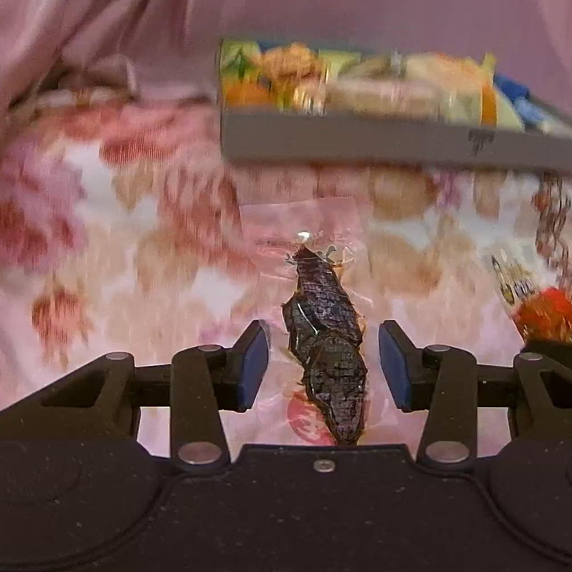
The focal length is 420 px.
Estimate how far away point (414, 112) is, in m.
0.26
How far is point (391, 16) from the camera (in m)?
0.51
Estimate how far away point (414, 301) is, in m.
0.28
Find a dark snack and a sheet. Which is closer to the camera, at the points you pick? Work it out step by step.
Dark snack: at (321, 318), depth ~ 14.3 cm
Sheet: at (98, 236), depth ~ 23.8 cm
Compare the depths: 14.3 < 23.8
Answer: dark snack
